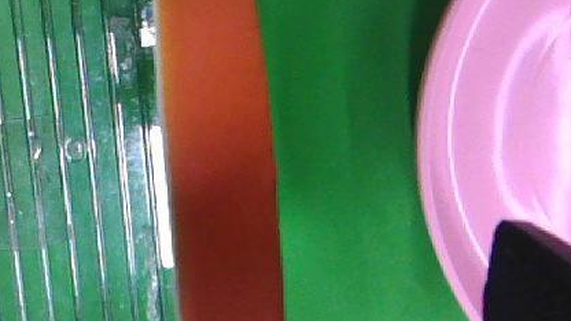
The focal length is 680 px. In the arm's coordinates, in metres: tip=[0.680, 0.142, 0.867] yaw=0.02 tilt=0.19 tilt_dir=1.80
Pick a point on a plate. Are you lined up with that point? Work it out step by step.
Plate: at (538, 110)
Going straight down, the gripper lands at: (213, 272)
Error right in the picture ≈ 0.105 m
Error up in the picture ≈ 0.010 m
Picture right, in the arm's axes = (cos(yaw), sin(yaw)) = (cos(0.02), sin(0.02)) = (1.000, 0.020)
Picture up, in the arm's axes = (-sin(yaw), cos(yaw)) = (-0.020, 1.000)
Move = error right × picture right + error up × picture up = 0.105 × (1.000, 0.020) + 0.010 × (-0.020, 1.000) = (0.105, 0.012) m
Goal = tip + move = (0.680, 0.142) + (0.105, 0.012) = (0.785, 0.154) m
Distance to move = √(0.105² + 0.012²) = 0.106 m
Lined up (within 0.02 m)? 0.106 ≥ 0.02, so no
